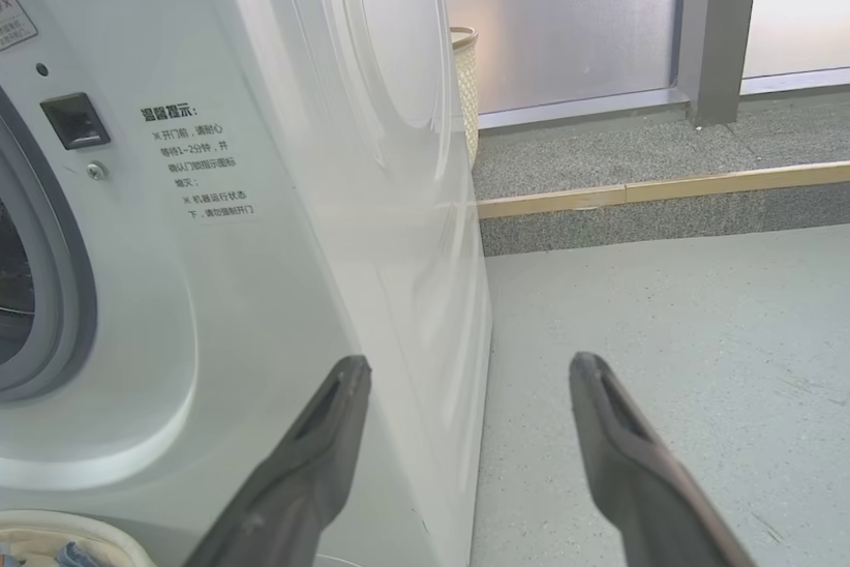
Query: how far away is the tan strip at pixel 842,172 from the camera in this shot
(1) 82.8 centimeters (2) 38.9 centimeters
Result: 1
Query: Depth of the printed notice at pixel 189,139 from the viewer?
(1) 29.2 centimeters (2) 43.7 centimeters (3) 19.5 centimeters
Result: 3
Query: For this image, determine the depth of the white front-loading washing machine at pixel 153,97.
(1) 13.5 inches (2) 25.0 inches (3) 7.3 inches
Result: 3
